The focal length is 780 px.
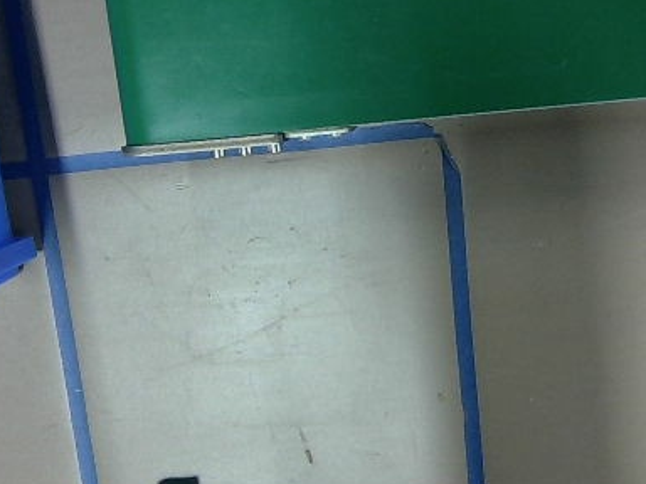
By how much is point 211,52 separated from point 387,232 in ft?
0.485

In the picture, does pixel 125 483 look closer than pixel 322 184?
No

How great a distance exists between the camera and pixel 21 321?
0.484m

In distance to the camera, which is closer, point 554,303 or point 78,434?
point 554,303

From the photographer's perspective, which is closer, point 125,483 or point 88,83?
point 88,83

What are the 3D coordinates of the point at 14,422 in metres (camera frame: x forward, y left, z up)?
(0.497, 0.187, -0.110)

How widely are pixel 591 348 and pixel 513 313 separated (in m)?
0.052

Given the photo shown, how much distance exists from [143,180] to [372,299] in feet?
0.493

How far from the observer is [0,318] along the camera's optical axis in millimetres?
484

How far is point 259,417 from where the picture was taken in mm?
484

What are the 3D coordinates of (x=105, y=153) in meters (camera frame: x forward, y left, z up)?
(0.459, 0.125, 0.051)

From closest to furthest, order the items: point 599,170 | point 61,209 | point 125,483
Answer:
point 599,170 < point 61,209 < point 125,483

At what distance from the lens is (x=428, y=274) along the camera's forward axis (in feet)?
1.501

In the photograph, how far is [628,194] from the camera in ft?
1.438

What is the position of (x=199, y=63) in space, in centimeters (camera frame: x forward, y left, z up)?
(37.6, 5.9, 8.6)

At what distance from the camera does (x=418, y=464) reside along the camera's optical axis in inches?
18.95

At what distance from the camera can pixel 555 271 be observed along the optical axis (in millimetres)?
451

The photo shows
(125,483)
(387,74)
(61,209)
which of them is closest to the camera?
(387,74)

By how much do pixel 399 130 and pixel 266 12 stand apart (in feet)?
0.364

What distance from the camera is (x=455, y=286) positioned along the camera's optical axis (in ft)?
1.501

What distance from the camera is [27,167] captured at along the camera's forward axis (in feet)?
1.523

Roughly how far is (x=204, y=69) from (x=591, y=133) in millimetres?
218

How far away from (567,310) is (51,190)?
1.018ft
